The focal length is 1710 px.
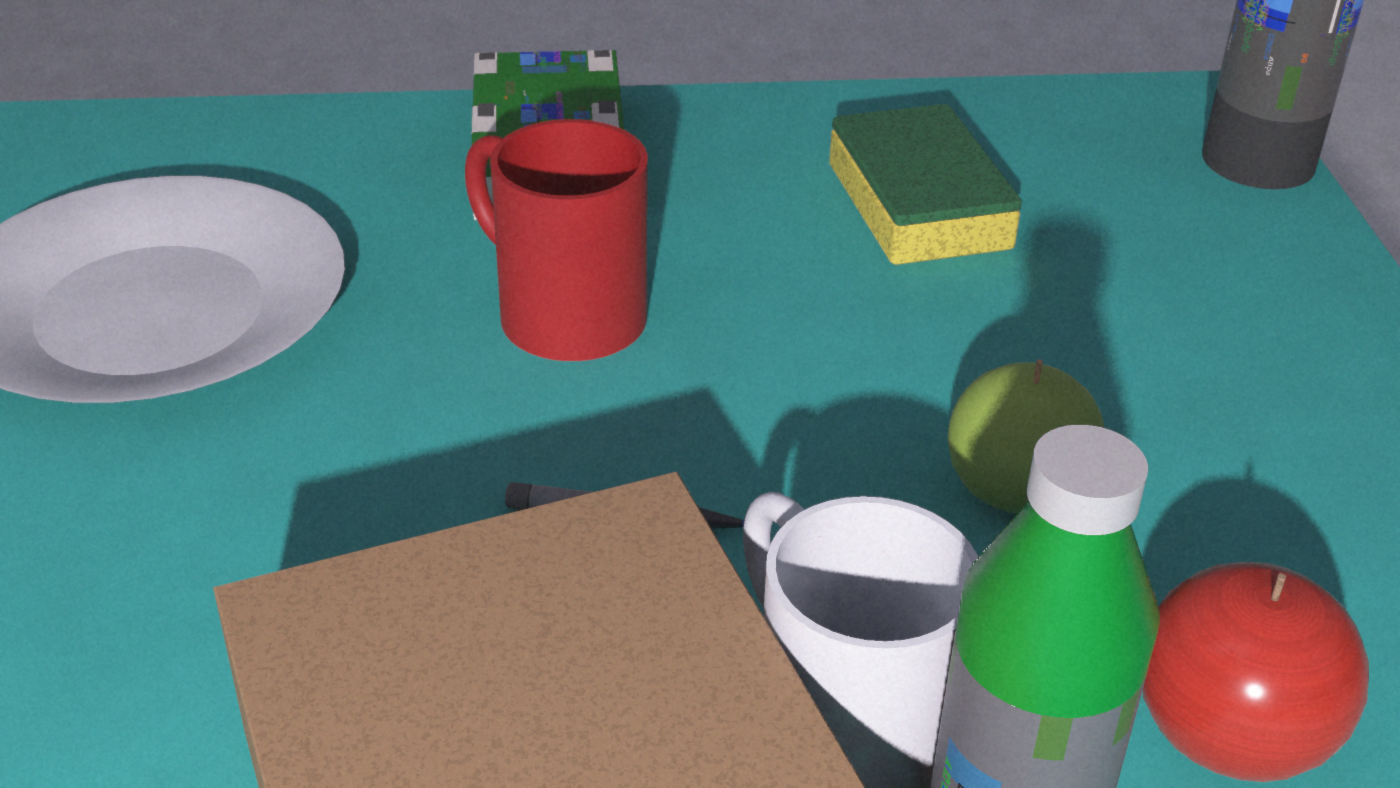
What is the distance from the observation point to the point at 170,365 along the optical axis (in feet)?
2.485

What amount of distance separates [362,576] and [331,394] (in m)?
0.205

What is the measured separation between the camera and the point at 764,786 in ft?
1.629

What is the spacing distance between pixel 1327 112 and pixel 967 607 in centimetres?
51.2

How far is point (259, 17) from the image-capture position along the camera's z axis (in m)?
2.774

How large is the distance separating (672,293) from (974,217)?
15.2 centimetres

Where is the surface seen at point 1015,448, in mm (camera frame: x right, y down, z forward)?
(122, 21, 662)

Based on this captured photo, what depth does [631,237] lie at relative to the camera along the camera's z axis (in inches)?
29.45

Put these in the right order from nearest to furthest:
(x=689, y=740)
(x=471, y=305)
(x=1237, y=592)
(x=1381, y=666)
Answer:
(x=689, y=740) → (x=1237, y=592) → (x=1381, y=666) → (x=471, y=305)

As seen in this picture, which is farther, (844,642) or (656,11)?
(656,11)

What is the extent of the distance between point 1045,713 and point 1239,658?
0.110m

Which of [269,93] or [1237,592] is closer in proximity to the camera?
[1237,592]

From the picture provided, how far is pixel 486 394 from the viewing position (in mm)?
752

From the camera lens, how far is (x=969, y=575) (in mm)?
491

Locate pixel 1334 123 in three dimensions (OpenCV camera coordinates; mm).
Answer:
(952, -406, 2571)

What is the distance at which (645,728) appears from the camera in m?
0.513

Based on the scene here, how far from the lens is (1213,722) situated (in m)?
0.559
